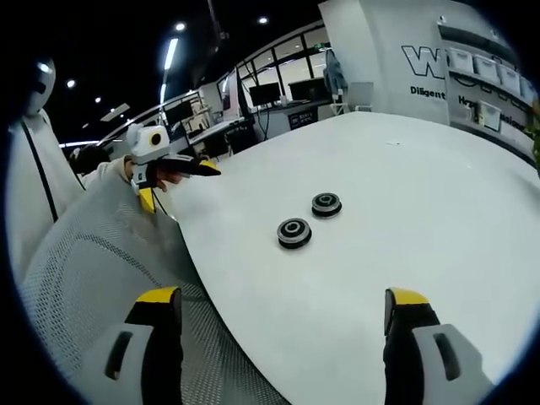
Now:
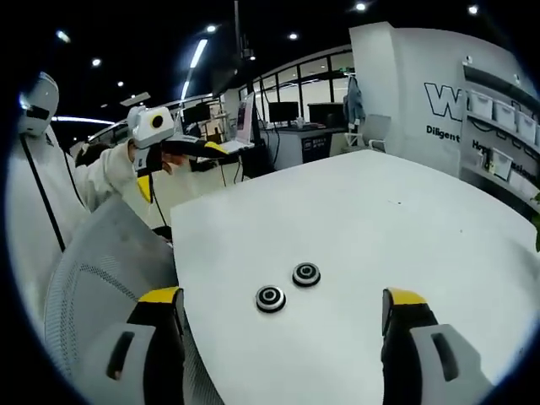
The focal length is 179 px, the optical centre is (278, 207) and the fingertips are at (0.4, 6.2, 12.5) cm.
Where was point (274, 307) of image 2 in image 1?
[299, 240]
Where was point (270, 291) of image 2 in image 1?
[293, 223]
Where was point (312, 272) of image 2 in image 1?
[332, 199]
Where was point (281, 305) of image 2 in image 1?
[306, 236]
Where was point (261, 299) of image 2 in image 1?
[284, 232]
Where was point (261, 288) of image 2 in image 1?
[283, 223]
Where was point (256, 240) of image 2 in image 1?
[265, 190]
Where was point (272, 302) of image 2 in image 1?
[296, 234]
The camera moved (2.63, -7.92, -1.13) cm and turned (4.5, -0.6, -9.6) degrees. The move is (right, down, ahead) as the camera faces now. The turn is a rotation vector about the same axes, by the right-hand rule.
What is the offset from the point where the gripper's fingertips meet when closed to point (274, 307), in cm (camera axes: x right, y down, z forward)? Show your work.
Match in image 1: (299, 240)
Lens distortion: too large to triangulate
Estimated depth ≈ 22.0 cm
Right of the camera ≈ -0.5 cm
Down from the camera ≈ 13.9 cm
Offset = (right, down, depth) − fingertips = (-0.5, 13.9, 22.0) − (0.4, 6.2, 12.5) = (-0.9, 7.7, 9.5) cm
Would closing now pinch that exact spot? no
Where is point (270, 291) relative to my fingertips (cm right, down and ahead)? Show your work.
Match in image 1: (293, 223)
Lens distortion: too large to triangulate
Estimated depth ≈ 24.0 cm
Right of the camera ≈ -1.2 cm
Down from the camera ≈ 12.3 cm
Offset = (right, down, depth) − fingertips = (-1.2, 12.3, 24.0) − (0.4, 6.2, 12.5) = (-1.6, 6.1, 11.5) cm
Would closing now pinch that exact spot? no
